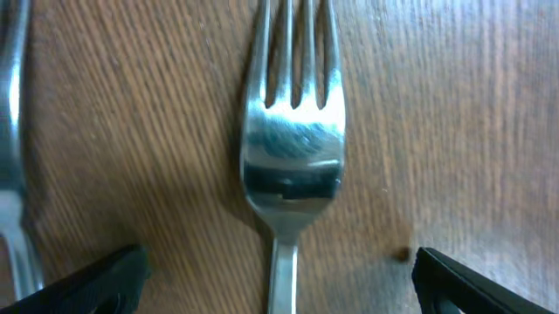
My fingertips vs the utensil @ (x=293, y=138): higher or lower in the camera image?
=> lower
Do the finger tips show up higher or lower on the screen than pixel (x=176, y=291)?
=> higher
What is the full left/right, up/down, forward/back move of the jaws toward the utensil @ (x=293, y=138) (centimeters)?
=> 0.5 cm to the right, 4.3 cm up and 0.2 cm forward
